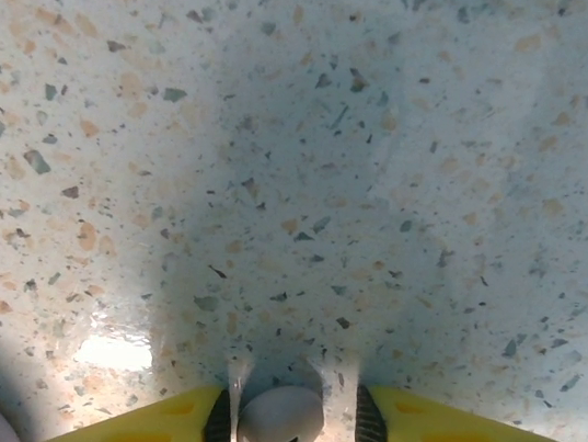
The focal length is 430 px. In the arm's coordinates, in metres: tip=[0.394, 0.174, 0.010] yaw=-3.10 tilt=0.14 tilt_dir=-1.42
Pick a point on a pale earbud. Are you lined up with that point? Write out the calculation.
Pale earbud: pixel (280, 423)
Where the gripper would land: (292, 406)
Error right in the picture ≈ -0.002 m
Error up in the picture ≈ 0.003 m
Picture right, in the arm's axes = (cos(yaw), sin(yaw)) = (cos(-3.10), sin(-3.10)) = (-0.999, -0.042)
Picture up, in the arm's axes = (-sin(yaw), cos(yaw)) = (0.042, -0.999)
Move = error right · picture right + error up · picture up = -0.002 · (-0.999, -0.042) + 0.003 · (0.042, -0.999) = (0.002, -0.003) m
New position = tip + move = (0.394, 0.174) + (0.002, -0.003) = (0.396, 0.171) m
Distance to move = √(0.002² + (-0.003)²) = 0.004 m
Lined up (within 0.02 m)? 0.004 < 0.02, so yes
